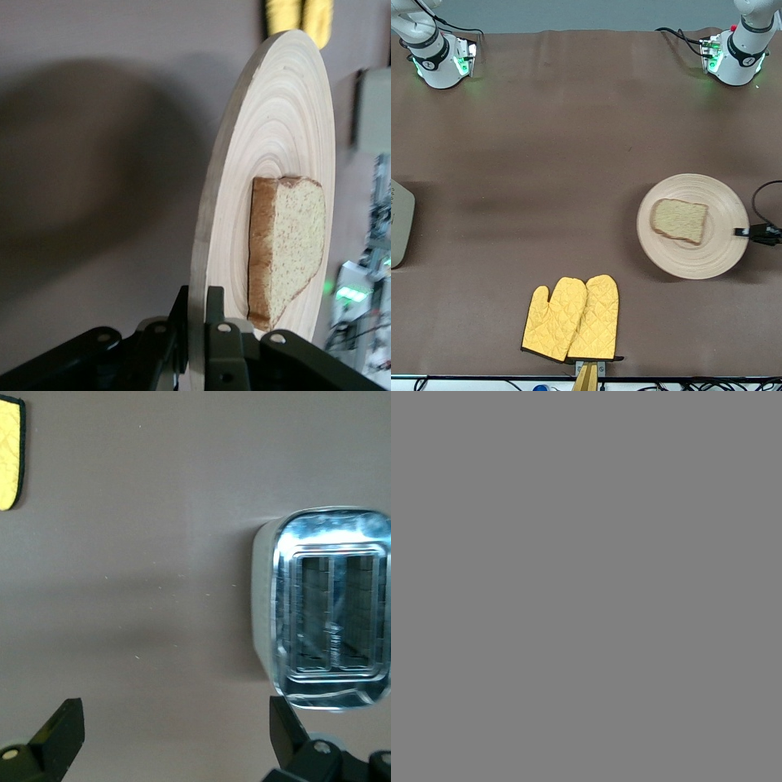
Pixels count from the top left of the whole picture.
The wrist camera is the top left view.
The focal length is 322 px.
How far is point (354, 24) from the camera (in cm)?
80.7
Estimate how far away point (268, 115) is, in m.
0.214
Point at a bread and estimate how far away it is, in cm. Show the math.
Pixel: (288, 241)
Edges: (284, 310), (288, 176)
Apparent span = √((288 - 284)² + (310 - 176)²) = 134 px
Real span ≈ 10.5 cm
Depth = focal length × real span / apparent span = 322 × 10.5 / 134 = 25.2 cm
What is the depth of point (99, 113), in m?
0.218
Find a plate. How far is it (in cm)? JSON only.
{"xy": [271, 134], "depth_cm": 22.6}
